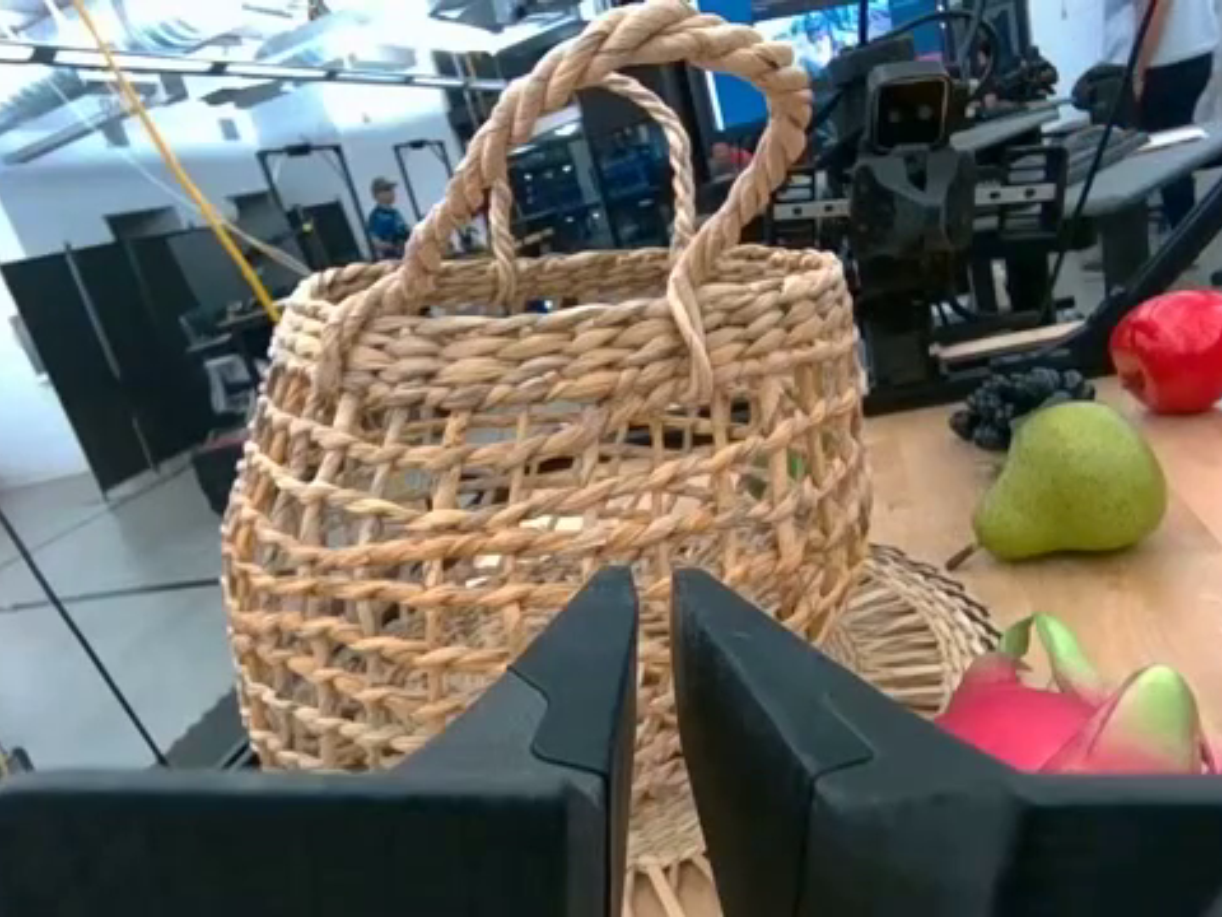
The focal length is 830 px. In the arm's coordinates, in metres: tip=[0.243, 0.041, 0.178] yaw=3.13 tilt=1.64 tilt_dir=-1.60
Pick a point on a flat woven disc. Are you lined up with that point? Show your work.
Flat woven disc: pixel (925, 638)
Where the gripper would land if lowered vertically: below the picture
Error right in the picture ~ 0.110 m
Error up in the picture ~ 0.250 m
Picture right, in the arm's axes = (cos(yaw), sin(yaw)) = (cos(3.13), sin(3.13)) = (-1.000, 0.012)
Picture up, in the arm's axes = (-sin(yaw), cos(yaw)) = (-0.012, -1.000)
Move = error right * picture right + error up * picture up = 0.110 * (-1.000, 0.012) + 0.250 * (-0.012, -1.000) = (-0.113, -0.249) m
New position = tip + move = (0.243, 0.041) + (-0.113, -0.249) = (0.130, -0.208) m
Length of the move = sqrt((-0.113)**2 + (-0.249)**2) = 0.273 m
Lined up (within 0.02 m)? 0.273 >= 0.02, so no
